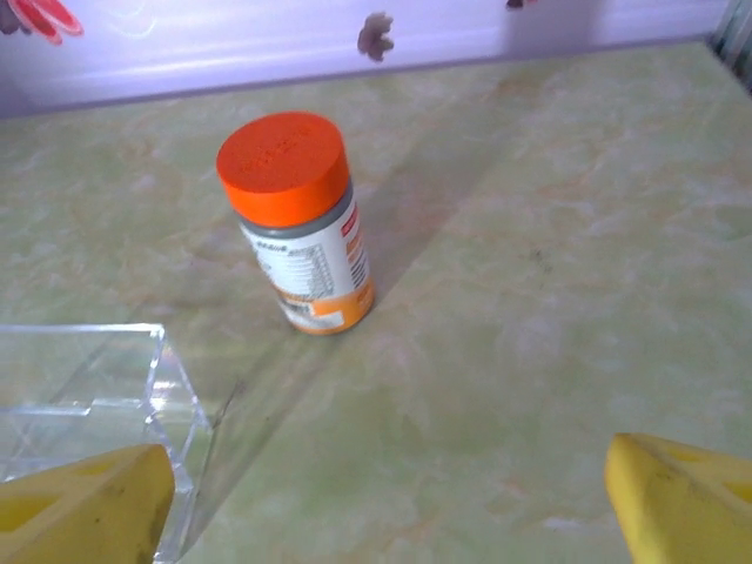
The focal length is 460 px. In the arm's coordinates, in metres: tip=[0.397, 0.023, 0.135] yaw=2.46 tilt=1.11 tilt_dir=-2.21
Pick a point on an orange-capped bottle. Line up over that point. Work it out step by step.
Orange-capped bottle: pixel (296, 223)
Spot straight below the gripper: (418, 555)
Offset right in the picture ≈ -0.037 m
Offset up in the picture ≈ 0.101 m
Picture right, in the arm's axes = (cos(yaw), sin(yaw)) = (cos(2.46), sin(2.46)) = (-0.777, 0.630)
Picture up, in the arm's axes = (-sin(yaw), cos(yaw)) = (-0.630, -0.777)
Move = offset right × picture right + offset up × picture up = -0.037 × (-0.777, 0.630) + 0.101 × (-0.630, -0.777) = (-0.035, -0.102) m
Target = tip + move = (0.397, 0.023) + (-0.035, -0.102) = (0.362, -0.079) m
Distance to move = √((-0.035)² + (-0.102)²) = 0.108 m
Lined up before the move (within 0.02 m)? 0.108 ≥ 0.02, so no
